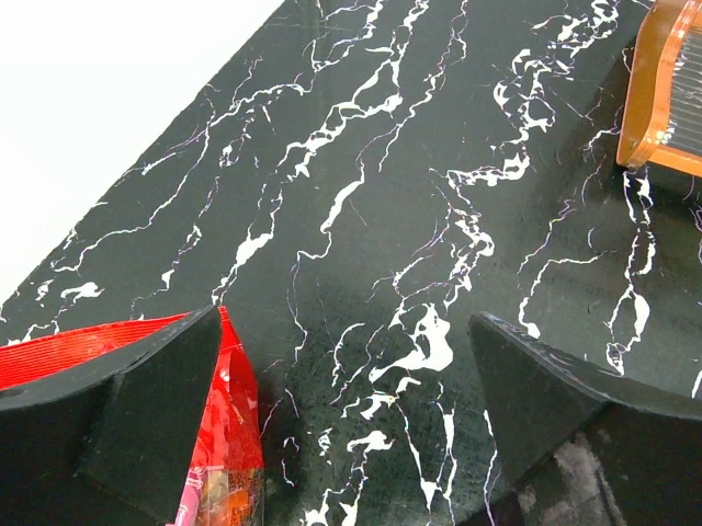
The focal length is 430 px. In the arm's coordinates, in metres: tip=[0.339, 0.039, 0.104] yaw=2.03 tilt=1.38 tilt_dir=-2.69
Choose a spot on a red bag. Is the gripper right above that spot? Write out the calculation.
Red bag: at (223, 493)
Where the gripper would land: (344, 387)
Gap right in the picture ≈ -0.044 m
Gap up in the picture ≈ -0.053 m
Picture right, in the arm's axes = (cos(yaw), sin(yaw)) = (cos(2.03), sin(2.03)) = (-0.443, 0.896)
Picture up, in the arm's axes = (-sin(yaw), cos(yaw)) = (-0.896, -0.443)
Move = gap right × picture right + gap up × picture up = -0.044 × (-0.443, 0.896) + (-0.053) × (-0.896, -0.443) = (0.067, -0.016) m
Goal = tip + move = (0.339, 0.039) + (0.067, -0.016) = (0.406, 0.023) m
Distance to move = √(0.067² + (-0.016)²) = 0.069 m
Lined up (within 0.02 m)? 0.069 ≥ 0.02, so no
